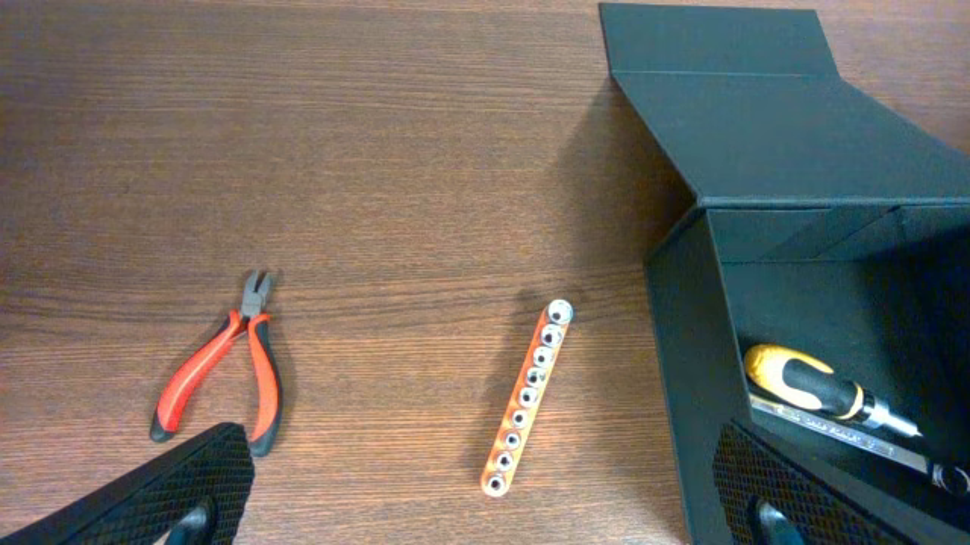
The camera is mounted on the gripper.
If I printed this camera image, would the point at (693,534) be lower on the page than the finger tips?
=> yes
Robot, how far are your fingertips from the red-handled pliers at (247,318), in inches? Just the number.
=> 9.7
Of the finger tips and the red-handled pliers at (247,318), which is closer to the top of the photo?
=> the red-handled pliers at (247,318)
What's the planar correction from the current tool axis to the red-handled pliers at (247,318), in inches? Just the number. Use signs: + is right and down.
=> (-5.7, 3.2)
